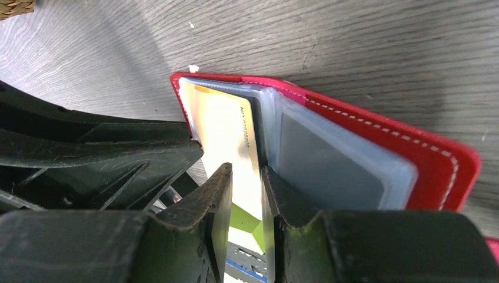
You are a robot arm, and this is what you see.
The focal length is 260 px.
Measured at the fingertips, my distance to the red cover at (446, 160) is 3.8 in.
